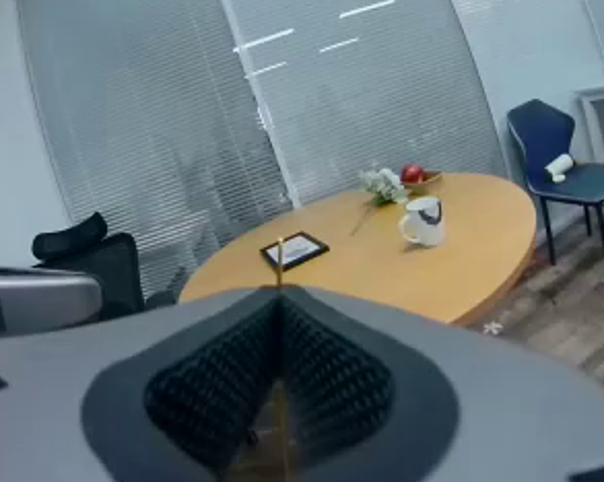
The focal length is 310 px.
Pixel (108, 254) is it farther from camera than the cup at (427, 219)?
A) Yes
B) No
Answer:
A)
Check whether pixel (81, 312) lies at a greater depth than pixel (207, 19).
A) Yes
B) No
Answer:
B)
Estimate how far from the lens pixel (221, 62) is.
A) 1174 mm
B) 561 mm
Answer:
A)
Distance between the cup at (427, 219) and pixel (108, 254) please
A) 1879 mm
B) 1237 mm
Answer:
B)
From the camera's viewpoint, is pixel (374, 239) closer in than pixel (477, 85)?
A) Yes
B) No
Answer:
A)
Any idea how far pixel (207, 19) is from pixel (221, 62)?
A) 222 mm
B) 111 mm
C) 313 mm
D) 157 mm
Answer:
A)
